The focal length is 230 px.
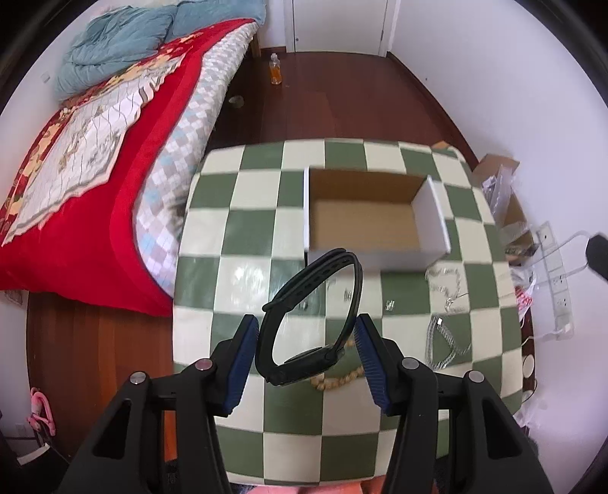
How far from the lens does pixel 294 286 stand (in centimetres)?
12.2

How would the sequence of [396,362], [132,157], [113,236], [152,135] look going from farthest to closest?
[152,135] > [132,157] > [113,236] > [396,362]

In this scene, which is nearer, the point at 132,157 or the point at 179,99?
the point at 132,157

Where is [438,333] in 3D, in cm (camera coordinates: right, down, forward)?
(18.7, 10.7, 27.8)

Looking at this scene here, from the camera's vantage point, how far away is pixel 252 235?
1.090 ft

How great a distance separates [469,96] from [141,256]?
1.523 m

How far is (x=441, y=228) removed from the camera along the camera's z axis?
25.9cm

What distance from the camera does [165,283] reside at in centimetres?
37.9

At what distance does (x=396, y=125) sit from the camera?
1070 mm

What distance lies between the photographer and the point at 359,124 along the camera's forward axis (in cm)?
105.8

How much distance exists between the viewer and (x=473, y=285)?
0.991ft

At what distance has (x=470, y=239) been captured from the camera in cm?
33.0

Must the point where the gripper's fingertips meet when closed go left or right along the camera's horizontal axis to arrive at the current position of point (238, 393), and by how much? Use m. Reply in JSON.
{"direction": "left", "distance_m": 0.024}

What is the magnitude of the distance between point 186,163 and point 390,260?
427mm

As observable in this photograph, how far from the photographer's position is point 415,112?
3.729ft

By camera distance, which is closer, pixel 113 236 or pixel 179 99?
pixel 113 236

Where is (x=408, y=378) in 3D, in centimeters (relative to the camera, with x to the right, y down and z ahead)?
(3.5, 4.1, 6.7)

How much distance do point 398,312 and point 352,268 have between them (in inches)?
3.47

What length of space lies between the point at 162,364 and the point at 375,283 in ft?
2.561

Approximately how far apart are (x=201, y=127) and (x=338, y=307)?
1.645ft

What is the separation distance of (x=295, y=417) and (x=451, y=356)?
9.07 inches

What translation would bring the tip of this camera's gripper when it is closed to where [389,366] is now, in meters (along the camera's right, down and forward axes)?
(0.031, 0.005, -0.056)

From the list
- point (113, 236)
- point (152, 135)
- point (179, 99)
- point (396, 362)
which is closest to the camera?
point (396, 362)

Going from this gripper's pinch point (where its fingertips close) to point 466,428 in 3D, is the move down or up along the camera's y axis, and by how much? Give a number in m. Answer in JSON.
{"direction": "down", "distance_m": 0.017}

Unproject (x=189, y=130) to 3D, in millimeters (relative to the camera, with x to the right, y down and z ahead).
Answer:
(-268, -292, 429)

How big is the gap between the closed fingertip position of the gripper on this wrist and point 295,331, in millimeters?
166

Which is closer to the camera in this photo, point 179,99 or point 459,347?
point 459,347
